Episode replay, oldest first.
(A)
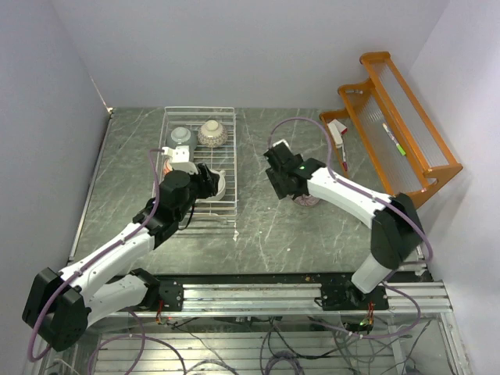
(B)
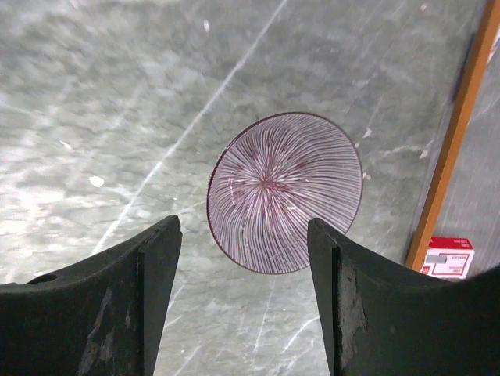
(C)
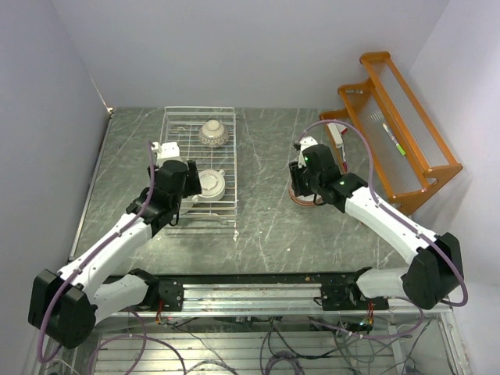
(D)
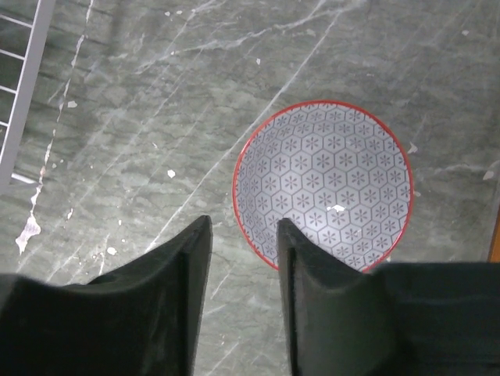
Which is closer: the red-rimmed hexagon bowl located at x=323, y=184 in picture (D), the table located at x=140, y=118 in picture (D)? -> the red-rimmed hexagon bowl
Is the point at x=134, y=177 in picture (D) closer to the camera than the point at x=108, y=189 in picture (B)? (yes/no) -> no
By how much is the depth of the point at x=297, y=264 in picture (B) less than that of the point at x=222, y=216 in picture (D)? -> 6.5 centimetres
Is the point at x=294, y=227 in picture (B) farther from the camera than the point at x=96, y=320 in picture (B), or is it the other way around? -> the point at x=294, y=227 in picture (B)
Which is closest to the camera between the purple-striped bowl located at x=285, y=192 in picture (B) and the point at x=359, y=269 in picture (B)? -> the point at x=359, y=269 in picture (B)
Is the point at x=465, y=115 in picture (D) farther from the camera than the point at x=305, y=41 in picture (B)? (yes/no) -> yes
